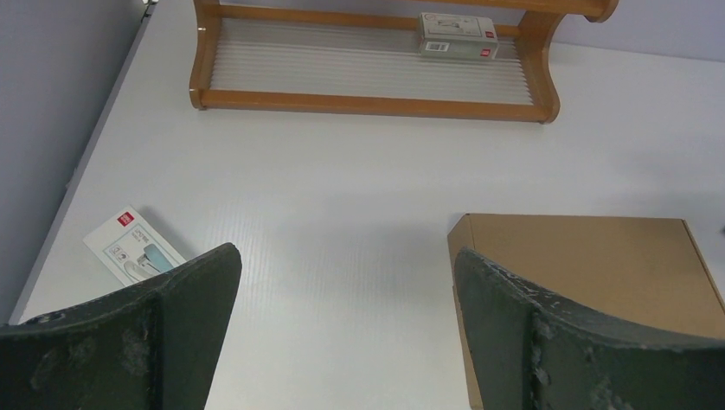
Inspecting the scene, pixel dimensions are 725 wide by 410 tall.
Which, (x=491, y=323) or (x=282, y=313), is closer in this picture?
(x=491, y=323)

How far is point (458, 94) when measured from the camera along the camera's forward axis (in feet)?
1.775

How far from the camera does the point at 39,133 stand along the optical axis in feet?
1.355

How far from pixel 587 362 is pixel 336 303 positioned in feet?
1.137

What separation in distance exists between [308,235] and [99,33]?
40.4 cm

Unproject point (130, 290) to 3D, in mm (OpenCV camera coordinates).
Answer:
(-60, 22, 95)

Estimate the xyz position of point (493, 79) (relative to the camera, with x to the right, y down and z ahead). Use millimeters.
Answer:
(195, -187, 554)

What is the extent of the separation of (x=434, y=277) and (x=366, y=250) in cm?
8.2

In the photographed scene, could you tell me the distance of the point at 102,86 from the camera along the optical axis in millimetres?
511

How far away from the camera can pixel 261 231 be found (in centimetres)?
42.1

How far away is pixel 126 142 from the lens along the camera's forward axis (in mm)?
455

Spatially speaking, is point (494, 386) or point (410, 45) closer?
point (494, 386)

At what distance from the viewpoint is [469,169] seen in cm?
49.0

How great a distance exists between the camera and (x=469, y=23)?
54.3 centimetres

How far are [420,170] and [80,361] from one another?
17.34 inches

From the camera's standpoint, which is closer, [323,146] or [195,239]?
[195,239]

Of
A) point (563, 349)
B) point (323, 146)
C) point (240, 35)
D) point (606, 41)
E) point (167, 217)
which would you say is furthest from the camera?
point (606, 41)

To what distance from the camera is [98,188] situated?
0.424 metres

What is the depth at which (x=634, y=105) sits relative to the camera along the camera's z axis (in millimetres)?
579

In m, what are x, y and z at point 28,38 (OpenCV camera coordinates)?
(-0.352, -0.176, 0.391)

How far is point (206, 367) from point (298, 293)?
0.923 feet

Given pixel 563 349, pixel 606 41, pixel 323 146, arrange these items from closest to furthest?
1. pixel 563 349
2. pixel 323 146
3. pixel 606 41

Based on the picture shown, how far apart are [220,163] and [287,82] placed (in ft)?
0.503
